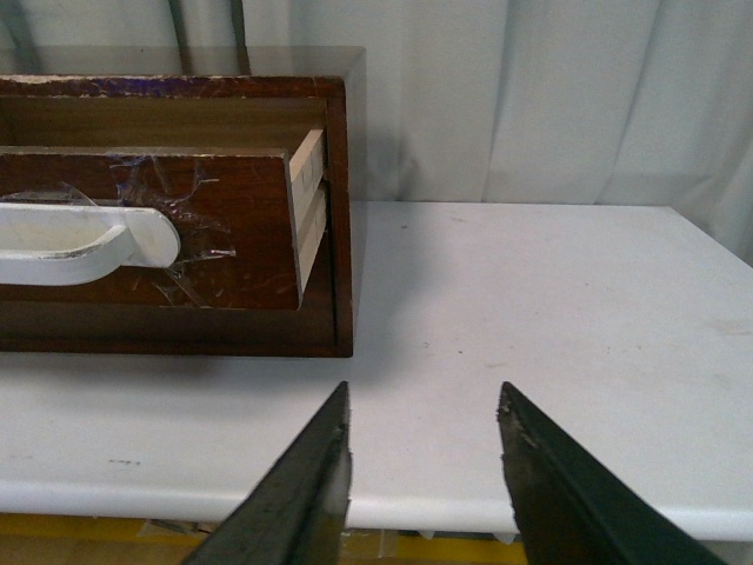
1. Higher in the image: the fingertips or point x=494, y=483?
the fingertips
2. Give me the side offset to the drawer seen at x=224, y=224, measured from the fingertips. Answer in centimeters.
left 7.7 cm
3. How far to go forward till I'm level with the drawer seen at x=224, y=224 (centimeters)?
12.0 cm
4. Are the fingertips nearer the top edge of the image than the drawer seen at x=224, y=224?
no
